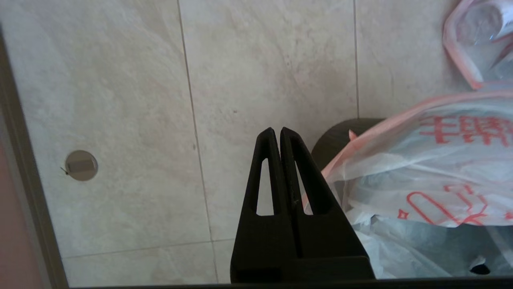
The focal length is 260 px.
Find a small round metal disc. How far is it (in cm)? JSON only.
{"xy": [81, 161], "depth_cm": 47.9}
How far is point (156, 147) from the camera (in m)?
0.482
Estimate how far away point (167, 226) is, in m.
0.510
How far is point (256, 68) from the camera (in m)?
0.464
